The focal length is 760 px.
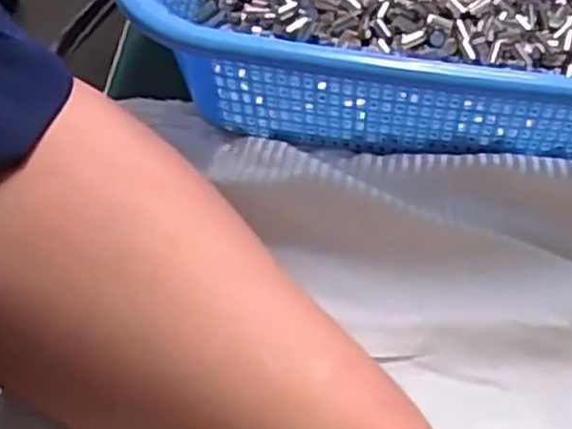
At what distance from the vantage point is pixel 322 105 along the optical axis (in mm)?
283

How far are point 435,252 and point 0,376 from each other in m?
0.15

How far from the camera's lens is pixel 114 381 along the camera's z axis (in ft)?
0.71

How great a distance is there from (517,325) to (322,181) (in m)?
0.09

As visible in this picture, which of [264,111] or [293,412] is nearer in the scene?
[293,412]

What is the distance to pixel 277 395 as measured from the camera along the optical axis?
19.9 centimetres

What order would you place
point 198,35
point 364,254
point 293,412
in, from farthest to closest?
point 364,254 > point 198,35 > point 293,412

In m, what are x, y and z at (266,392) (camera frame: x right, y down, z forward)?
(-0.004, 0.045, 0.200)

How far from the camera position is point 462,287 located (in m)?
0.27

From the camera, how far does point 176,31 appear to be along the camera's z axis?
10.00 inches

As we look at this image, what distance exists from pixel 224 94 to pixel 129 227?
3.32 inches

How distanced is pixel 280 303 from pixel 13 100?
0.326ft

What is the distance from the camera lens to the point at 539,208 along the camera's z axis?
0.908 ft

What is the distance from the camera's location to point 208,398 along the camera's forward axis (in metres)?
0.20

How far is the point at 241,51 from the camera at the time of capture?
249 millimetres

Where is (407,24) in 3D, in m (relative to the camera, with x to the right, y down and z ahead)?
(0.052, -0.081, 0.317)

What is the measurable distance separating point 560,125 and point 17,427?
21.0 centimetres

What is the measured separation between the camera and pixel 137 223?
0.23m

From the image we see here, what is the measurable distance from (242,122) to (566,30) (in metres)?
0.14

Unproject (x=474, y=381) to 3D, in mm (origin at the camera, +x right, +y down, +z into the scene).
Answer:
(66, 58, 263)

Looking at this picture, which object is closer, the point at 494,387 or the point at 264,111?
the point at 494,387

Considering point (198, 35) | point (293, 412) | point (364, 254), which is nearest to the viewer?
point (293, 412)

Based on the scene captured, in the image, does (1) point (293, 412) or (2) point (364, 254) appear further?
(2) point (364, 254)
